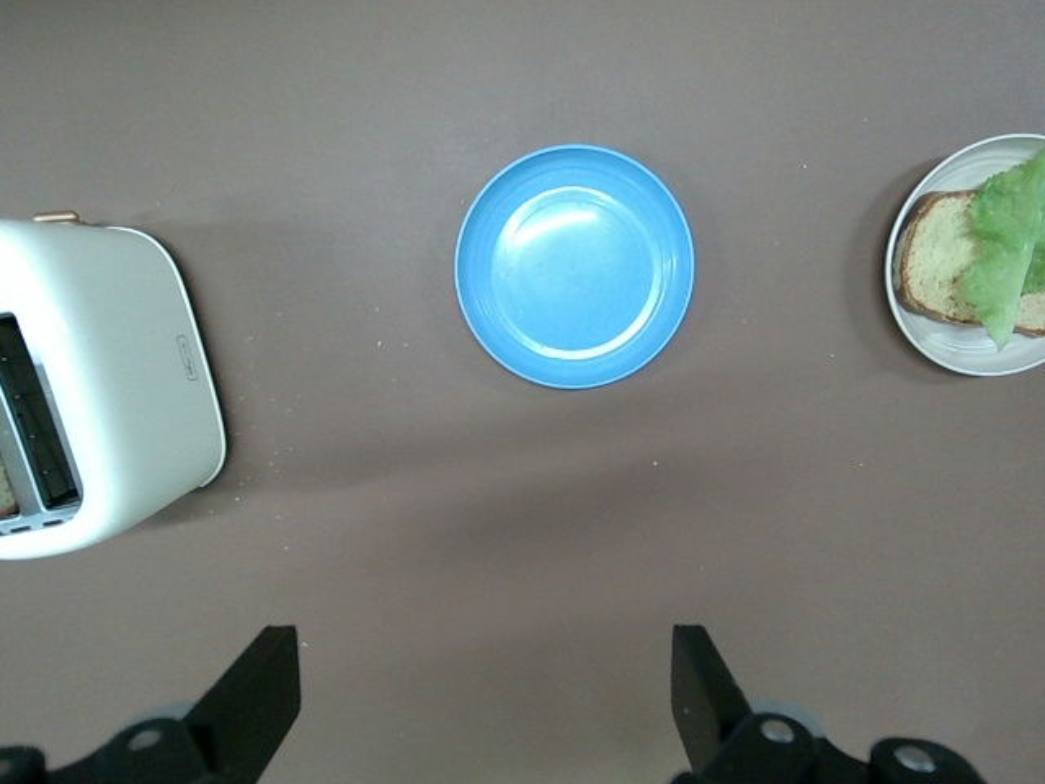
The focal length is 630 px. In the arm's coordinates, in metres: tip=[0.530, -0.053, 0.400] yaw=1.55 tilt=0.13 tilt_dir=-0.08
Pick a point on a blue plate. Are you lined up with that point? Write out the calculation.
Blue plate: pixel (575, 270)
Spot straight below the gripper: (518, 373)
Error right in the image ≈ 0.051 m
Error up in the image ≈ 0.086 m
Image right, in the arm's axes = (cos(yaw), sin(yaw)) = (cos(1.55), sin(1.55)) = (0.021, 1.000)
Image up, in the arm's axes = (-sin(yaw), cos(yaw)) = (-1.000, 0.021)
Move = error right × image right + error up × image up = 0.051 × (0.021, 1.000) + 0.086 × (-1.000, 0.021) = (-0.085, 0.053) m
Goal = tip + move = (0.530, -0.053) + (-0.085, 0.053) = (0.445, 0.000) m
Length of the move = √((-0.085)² + 0.053²) = 0.100 m
Lined up (within 0.02 m)? 0.100 ≥ 0.02, so no
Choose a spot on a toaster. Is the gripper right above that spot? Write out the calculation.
Toaster: pixel (110, 417)
Spot straight below the gripper: (518, 373)
Error right in the image ≈ -0.268 m
Error up in the image ≈ 0.001 m
Image right, in the arm's axes = (cos(yaw), sin(yaw)) = (cos(1.55), sin(1.55)) = (0.021, 1.000)
Image up, in the arm's axes = (-sin(yaw), cos(yaw)) = (-1.000, 0.021)
Move = error right × image right + error up × image up = -0.268 × (0.021, 1.000) + 0.001 × (-1.000, 0.021) = (-0.007, -0.268) m
Goal = tip + move = (0.530, -0.053) + (-0.007, -0.268) = (0.523, -0.321) m
Length of the move = √((-0.007)² + (-0.268)²) = 0.268 m
Lined up (within 0.02 m)? 0.268 ≥ 0.02, so no
